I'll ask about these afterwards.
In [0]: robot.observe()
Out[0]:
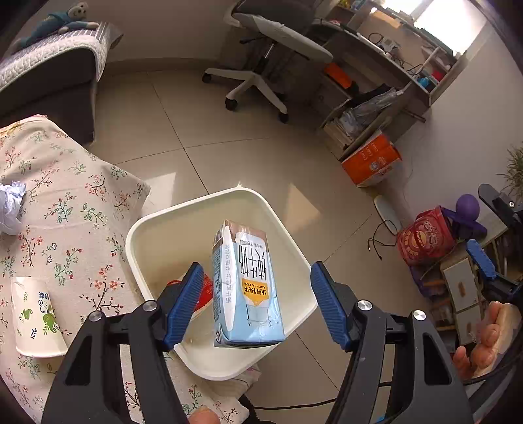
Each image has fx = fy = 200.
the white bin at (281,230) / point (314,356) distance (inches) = 17.8
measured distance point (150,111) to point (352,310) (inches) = 36.3
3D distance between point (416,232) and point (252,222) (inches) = 42.6
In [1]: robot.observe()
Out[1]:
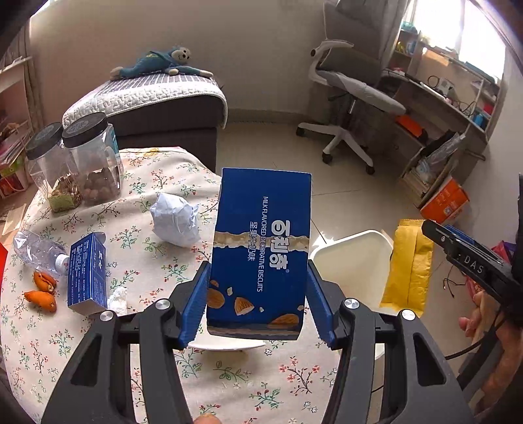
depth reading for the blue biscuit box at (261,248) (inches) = 4.2
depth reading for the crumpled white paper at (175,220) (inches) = 10.1
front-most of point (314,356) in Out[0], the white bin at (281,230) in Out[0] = white bin at (281,230) in Out[0]
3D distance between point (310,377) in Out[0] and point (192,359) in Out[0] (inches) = 18.3
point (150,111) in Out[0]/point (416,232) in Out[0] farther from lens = point (416,232) in Out[0]
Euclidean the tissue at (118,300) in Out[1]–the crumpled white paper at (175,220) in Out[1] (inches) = 5.3
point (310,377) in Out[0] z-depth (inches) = 17.2
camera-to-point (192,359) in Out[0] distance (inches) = 7.0
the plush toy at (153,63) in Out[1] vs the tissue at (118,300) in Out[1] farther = plush toy
